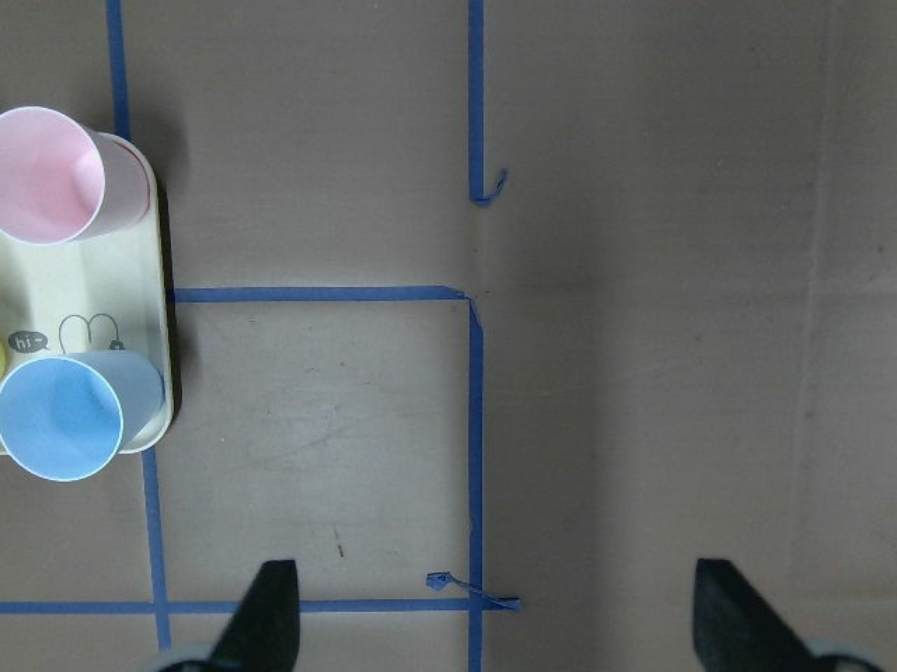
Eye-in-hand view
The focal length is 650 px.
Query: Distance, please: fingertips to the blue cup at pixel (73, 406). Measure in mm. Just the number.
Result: 395
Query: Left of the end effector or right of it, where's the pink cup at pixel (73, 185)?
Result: left
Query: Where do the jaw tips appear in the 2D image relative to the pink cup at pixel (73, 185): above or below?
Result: below
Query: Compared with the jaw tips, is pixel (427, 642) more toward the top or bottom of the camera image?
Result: bottom
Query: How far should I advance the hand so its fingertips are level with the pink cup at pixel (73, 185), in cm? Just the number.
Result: 29.8
